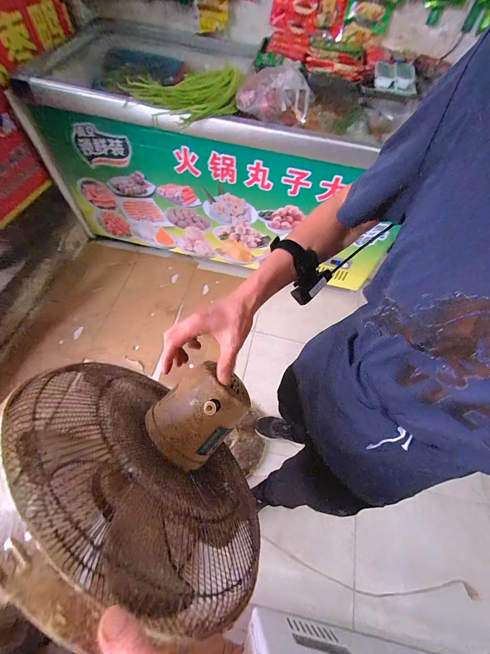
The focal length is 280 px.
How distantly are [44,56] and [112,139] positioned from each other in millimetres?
494

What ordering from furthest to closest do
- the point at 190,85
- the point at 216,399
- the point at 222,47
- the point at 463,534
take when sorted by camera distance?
the point at 222,47 > the point at 463,534 > the point at 190,85 > the point at 216,399

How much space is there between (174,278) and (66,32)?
1115 mm

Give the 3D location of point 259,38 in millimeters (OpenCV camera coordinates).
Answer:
(64, -1289, 1234)

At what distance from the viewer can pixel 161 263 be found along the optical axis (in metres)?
1.652

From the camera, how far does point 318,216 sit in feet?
1.392

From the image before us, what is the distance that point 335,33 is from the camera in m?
1.154

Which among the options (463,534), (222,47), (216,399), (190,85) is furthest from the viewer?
(222,47)

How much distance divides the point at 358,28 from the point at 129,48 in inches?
42.16

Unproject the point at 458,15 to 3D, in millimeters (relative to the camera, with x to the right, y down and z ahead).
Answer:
(821, -1196, 1059)

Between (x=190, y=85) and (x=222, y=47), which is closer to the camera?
(x=190, y=85)

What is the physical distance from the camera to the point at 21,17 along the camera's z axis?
1.096m

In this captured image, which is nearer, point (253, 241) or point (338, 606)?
point (338, 606)

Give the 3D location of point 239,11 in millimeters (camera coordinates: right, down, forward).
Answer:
(-24, -1318, 1154)

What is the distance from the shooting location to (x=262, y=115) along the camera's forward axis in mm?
1006

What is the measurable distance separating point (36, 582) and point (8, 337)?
1394 mm

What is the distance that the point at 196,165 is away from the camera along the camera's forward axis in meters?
1.173

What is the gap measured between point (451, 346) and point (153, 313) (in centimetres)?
144.6

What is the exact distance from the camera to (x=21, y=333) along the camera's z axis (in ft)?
4.292

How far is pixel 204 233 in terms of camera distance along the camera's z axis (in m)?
1.472

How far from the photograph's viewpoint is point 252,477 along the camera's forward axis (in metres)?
1.179

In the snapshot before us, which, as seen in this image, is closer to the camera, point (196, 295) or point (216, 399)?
point (216, 399)

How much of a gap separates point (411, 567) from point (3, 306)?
208.2cm
